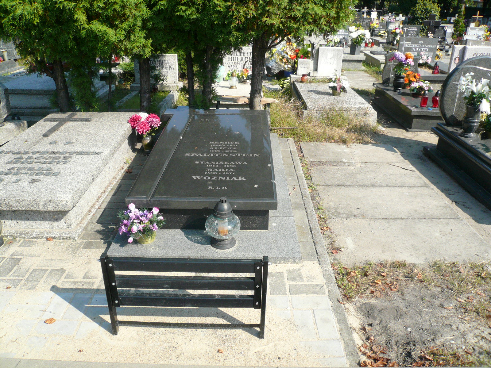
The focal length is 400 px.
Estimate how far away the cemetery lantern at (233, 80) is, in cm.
605.7
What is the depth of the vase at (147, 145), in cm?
438.1
